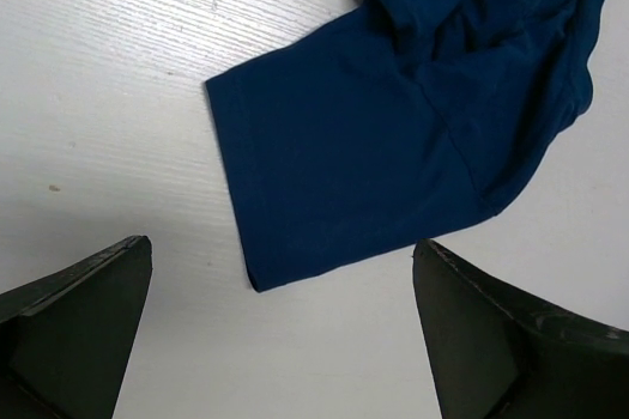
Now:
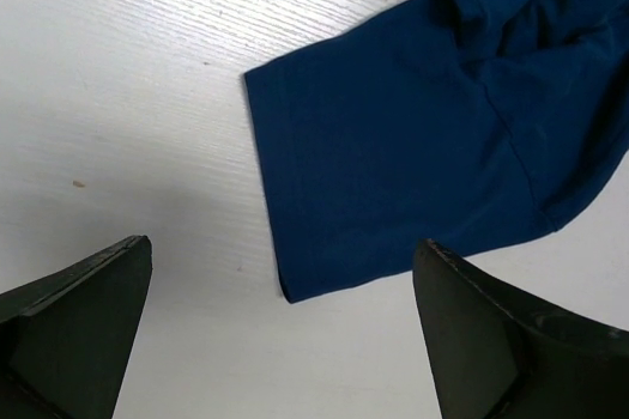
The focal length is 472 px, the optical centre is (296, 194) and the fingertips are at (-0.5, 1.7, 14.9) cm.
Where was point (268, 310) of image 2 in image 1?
[237, 301]
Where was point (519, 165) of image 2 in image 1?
[459, 157]
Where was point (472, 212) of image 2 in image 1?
[420, 201]
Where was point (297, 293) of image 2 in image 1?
[264, 283]
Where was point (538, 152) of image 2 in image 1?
[475, 145]
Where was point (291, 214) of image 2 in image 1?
[256, 210]
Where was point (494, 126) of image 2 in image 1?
[433, 122]
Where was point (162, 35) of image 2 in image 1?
[128, 49]
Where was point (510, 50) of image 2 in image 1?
[442, 54]
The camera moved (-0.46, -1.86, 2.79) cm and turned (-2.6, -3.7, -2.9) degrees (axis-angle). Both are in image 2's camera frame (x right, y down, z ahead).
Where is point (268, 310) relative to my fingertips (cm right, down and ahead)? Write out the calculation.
In image 1: (237, 301)
Lens distortion: small
Without the rotation = (237, 301) rotated by (2.6, 3.7, 2.9) degrees = (263, 276)
Shift in y = 276 − 310 = -34 px
Pixels from centre = 276 − 194 = 82 px
Depth = (focal length × move down − pixels from centre × move ahead) / shift = (472 × (-1.86) − 82 × 2.79) / (-34) = (-877.92 − 228.78) / (-34) = -1106.7 / (-34) = 32.6 cm
Right of the camera = (x − centre x) × depth / focal length = (268 − 296) × 32.6 / 472 = -1.9 cm
Down from the camera = (y − centre y) × depth / focal length = (310 − 194) × 32.6 / 472 = 8.0 cm
Offset = (right, down, depth) − fingertips = (-1.9, 8.0, 32.6) − (-0.5, 1.7, 14.9) = (-1.4, 6.3, 17.7) cm
Between the fingers? no
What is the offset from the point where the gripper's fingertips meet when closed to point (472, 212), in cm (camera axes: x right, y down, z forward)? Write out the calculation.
In image 1: (420, 201)
Lens distortion: small
Without the rotation = (420, 201) rotated by (2.6, 3.7, 2.9) degrees = (453, 187)
Shift in y = 187 − 212 = -25 px
Pixels from centre = 187 − 194 = -7 px
Depth = (focal length × move down − pixels from centre × move ahead) / shift = (472 × (-1.86) − (-7) × 2.79) / (-25) = (-877.92 − (-19.53)) / (-25) = -858.39 / (-25) = 34.3 cm
Right of the camera = (x − centre x) × depth / focal length = (472 − 296) × 34.3 / 472 = 12.8 cm
Down from the camera = (y − centre y) × depth / focal length = (212 − 194) × 34.3 / 472 = 1.3 cm
Offset = (right, down, depth) − fingertips = (12.8, 1.3, 34.3) − (-0.5, 1.7, 14.9) = (13.3, -0.4, 19.4) cm
Between the fingers? no
